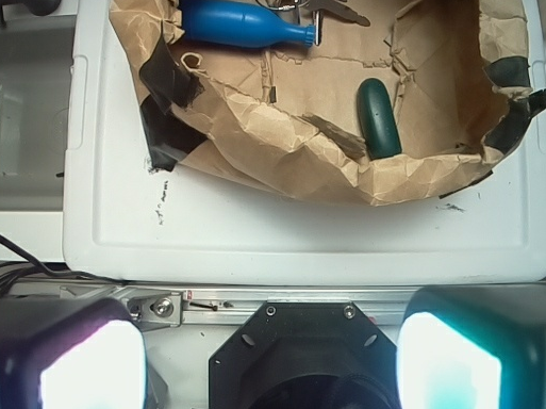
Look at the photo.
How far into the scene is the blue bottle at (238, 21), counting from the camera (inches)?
11.2
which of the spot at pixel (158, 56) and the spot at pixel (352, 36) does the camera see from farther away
spot at pixel (352, 36)
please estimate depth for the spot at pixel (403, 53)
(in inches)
12.3
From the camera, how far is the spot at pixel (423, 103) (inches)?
12.2
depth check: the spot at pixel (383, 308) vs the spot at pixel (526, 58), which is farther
spot at pixel (383, 308)
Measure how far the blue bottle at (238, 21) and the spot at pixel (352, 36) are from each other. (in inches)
4.2
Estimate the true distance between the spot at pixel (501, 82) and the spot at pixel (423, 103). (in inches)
3.8
